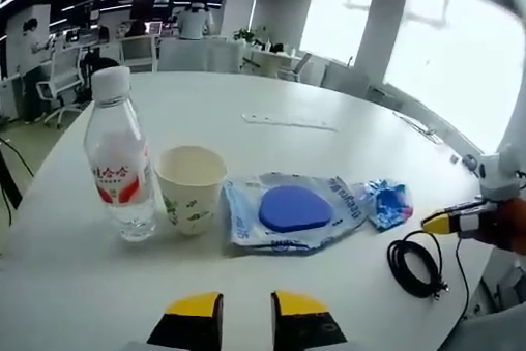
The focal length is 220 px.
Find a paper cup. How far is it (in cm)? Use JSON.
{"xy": [190, 188], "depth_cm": 18.6}
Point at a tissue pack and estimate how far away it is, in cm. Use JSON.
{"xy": [387, 200], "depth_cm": 34.6}
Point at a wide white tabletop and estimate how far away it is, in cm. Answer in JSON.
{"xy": [324, 107], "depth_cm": 77.4}
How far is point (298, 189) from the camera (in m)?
0.317
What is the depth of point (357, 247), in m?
0.270
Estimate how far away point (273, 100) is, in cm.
68.7
